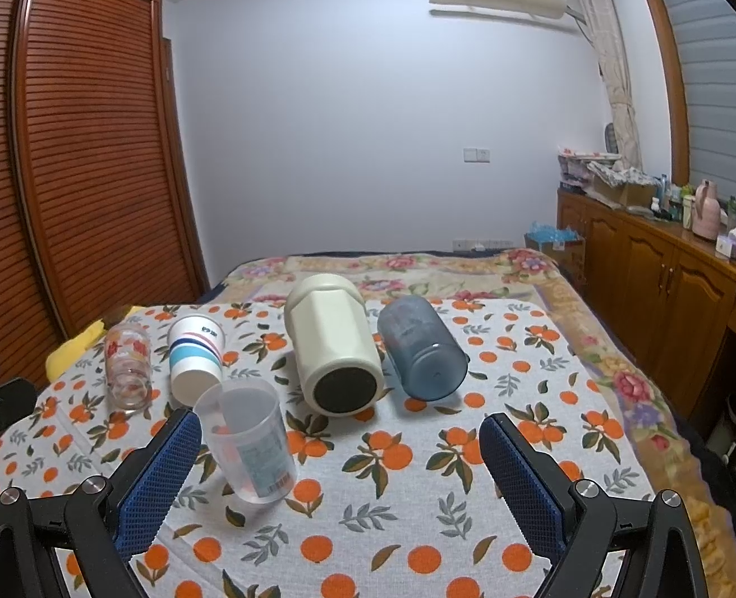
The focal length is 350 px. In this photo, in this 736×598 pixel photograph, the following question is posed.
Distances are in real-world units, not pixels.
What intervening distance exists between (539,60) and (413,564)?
2.54 m

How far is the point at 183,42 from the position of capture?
5.507 feet

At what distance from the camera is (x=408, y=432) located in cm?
27.5

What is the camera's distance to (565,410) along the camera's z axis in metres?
0.28

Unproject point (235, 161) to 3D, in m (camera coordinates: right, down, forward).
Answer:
(-0.879, -0.940, 2.084)

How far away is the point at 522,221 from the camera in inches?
84.50

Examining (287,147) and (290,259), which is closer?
(290,259)

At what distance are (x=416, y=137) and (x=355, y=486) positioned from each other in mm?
2115

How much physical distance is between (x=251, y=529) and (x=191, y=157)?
2501 mm

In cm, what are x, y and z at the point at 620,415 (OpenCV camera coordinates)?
(53.4, 23.2, 55.0)

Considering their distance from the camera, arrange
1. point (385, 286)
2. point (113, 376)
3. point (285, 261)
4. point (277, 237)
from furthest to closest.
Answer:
point (277, 237)
point (285, 261)
point (385, 286)
point (113, 376)

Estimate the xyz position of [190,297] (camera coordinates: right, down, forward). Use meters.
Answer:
(-0.755, -0.012, 1.337)

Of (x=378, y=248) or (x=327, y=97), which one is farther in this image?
(x=378, y=248)

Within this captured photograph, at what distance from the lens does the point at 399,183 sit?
2.11 meters

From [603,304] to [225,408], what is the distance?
1893mm

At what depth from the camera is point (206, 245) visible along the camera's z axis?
92.62 inches

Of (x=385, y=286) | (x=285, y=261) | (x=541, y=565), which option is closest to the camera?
(x=541, y=565)

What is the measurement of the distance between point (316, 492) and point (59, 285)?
0.91 meters

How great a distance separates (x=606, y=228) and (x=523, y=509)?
1910mm

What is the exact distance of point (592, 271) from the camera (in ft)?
5.42

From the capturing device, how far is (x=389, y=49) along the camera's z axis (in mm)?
1730

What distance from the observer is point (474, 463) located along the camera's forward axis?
238 mm
